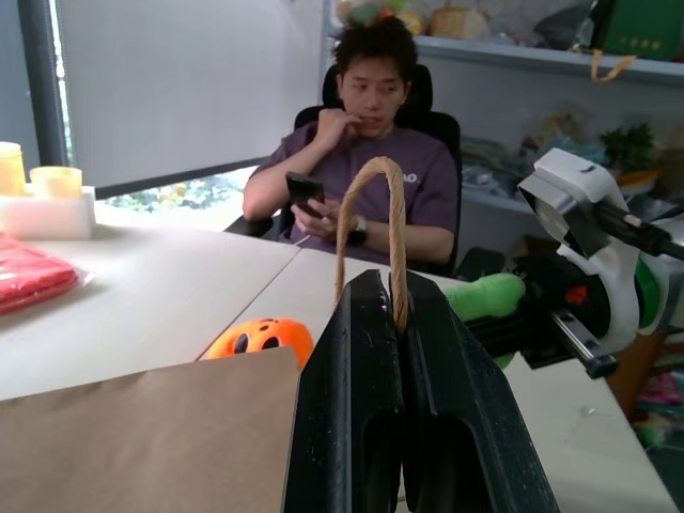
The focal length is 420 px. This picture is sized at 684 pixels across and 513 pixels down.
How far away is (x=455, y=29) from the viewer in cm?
127.7

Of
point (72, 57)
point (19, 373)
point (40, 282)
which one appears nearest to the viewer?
point (19, 373)

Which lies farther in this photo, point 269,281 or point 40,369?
point 269,281

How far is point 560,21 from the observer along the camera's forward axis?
1.230m

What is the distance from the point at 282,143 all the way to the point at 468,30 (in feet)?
2.249

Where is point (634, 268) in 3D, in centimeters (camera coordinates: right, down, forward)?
(15.7, 0.6, 22.4)

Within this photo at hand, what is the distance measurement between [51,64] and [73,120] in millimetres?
105

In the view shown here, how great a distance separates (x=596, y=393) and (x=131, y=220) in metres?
0.673

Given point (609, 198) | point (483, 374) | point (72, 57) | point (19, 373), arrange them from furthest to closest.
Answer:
point (72, 57) > point (19, 373) > point (609, 198) > point (483, 374)

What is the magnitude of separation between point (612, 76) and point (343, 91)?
78.0 centimetres

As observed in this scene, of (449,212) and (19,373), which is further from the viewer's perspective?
(449,212)

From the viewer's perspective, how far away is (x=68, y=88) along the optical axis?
0.839 m

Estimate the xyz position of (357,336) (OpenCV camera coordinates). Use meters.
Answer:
(0.002, 0.012, 0.066)

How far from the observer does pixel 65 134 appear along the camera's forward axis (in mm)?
846

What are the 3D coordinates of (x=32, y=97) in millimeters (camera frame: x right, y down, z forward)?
(-600, -312, 809)

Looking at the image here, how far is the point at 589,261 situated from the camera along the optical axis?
0.753 ft

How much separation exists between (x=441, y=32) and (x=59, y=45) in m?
1.036

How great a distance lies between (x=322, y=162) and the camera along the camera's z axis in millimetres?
1021

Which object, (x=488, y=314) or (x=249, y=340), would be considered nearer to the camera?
(x=488, y=314)

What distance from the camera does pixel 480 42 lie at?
1.244m

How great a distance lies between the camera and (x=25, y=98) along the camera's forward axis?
2.655ft

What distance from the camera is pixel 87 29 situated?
84.5cm

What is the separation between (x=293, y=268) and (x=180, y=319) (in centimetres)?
19.4
